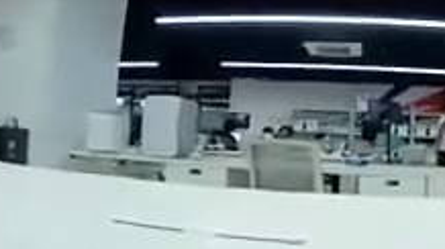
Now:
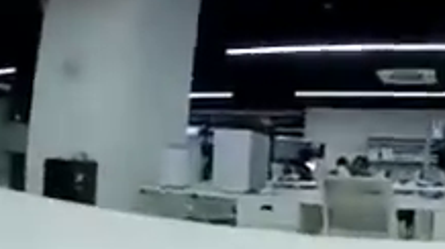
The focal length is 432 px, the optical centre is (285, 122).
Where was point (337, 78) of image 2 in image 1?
[265, 49]
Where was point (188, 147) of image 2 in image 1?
[117, 114]
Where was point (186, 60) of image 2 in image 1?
[116, 28]
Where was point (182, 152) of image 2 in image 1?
[111, 117]
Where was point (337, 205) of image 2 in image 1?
[265, 168]
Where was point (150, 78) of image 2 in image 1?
[80, 45]
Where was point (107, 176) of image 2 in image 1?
[37, 143]
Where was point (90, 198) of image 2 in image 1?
[25, 163]
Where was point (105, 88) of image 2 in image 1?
[36, 55]
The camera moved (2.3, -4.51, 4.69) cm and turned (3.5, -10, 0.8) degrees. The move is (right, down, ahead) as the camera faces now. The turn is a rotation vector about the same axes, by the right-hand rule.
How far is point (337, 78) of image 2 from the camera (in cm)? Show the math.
Match in image 1: (265, 49)
Lens distortion: small
With the camera's turn undone = (265, 49) rotated by (-3.5, 10, -0.8) degrees = (340, 75)
Shift in x = 340 − 337 = 3 px, too small to triangulate
Estimated depth ≈ 519.4 cm
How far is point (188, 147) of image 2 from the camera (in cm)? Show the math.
Match in image 1: (117, 114)
Lens distortion: too large to triangulate
Estimated depth ≈ 308.1 cm
